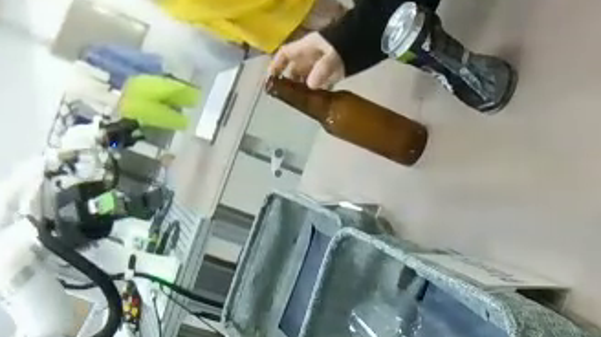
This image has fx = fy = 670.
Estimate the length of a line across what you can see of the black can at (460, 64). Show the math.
Actual size ≈ 14.3 cm
Opposite edges: (389, 20), (510, 96)
Size in pixels = √((510 − 389)² + (96 − 20)²) = 143 px
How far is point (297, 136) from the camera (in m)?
2.361
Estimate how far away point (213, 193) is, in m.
2.210
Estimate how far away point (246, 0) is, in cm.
234.4
